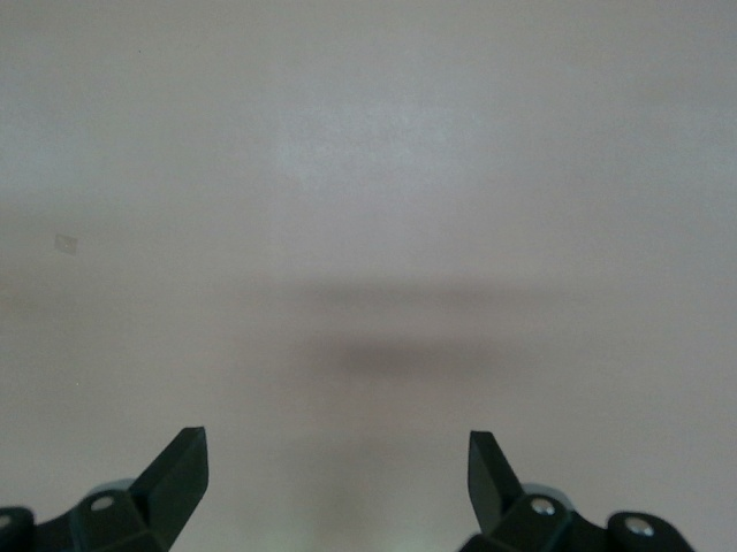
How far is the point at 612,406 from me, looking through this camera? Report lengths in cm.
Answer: Around 58.1 cm.
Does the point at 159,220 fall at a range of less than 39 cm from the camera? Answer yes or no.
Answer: No.
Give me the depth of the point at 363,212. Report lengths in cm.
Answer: Around 55.4 cm.
